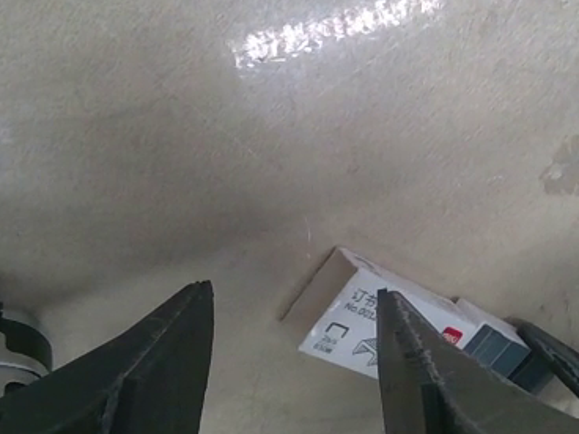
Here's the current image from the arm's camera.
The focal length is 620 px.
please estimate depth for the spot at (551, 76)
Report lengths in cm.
It's about 17.5 cm away.
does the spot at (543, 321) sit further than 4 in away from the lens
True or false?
true
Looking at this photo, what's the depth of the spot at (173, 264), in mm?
The spot at (173, 264) sits about 168 mm away.
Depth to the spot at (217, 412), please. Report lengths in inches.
The camera is 7.9 in from the spot at (217, 412).
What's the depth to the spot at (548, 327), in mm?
Roughly 233 mm from the viewpoint.
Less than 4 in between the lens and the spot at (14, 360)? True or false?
false
